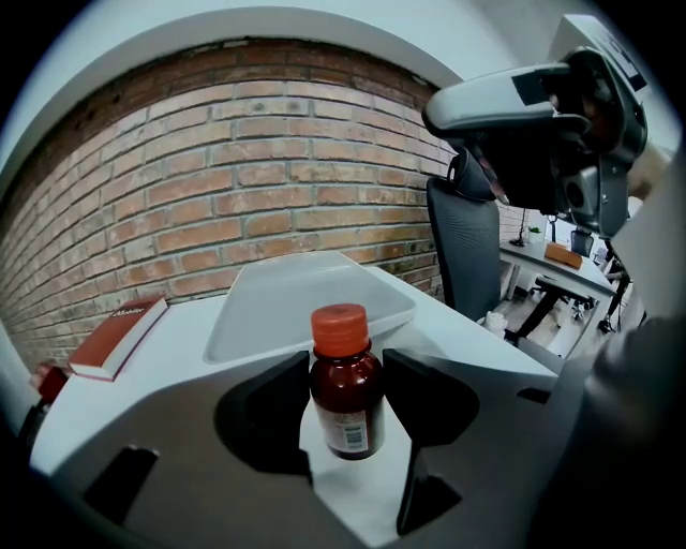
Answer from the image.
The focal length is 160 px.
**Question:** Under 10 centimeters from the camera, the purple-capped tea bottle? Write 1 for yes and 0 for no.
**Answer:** Purple-capped tea bottle not found.

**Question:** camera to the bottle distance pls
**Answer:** Around 7.4 centimeters.

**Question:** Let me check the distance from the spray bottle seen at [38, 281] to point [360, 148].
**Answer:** Not in the image.

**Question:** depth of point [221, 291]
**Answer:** Around 35.0 centimeters.

